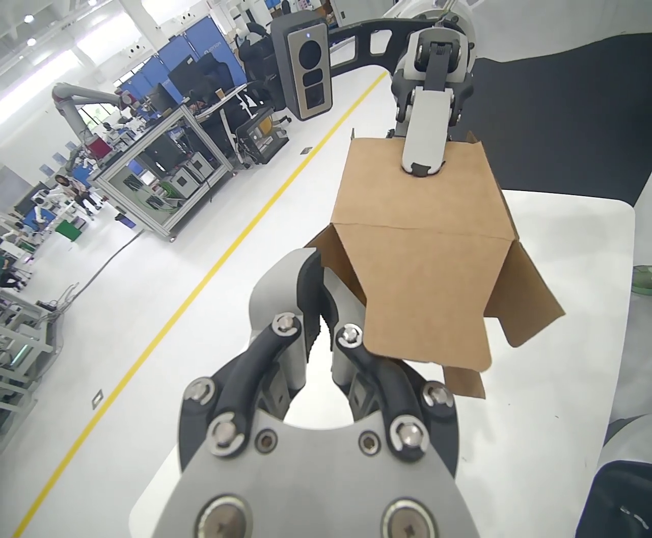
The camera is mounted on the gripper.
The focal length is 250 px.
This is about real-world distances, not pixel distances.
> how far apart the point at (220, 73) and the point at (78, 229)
6.07 m
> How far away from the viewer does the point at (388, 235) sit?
0.12 m
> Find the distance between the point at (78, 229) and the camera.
5.93 m
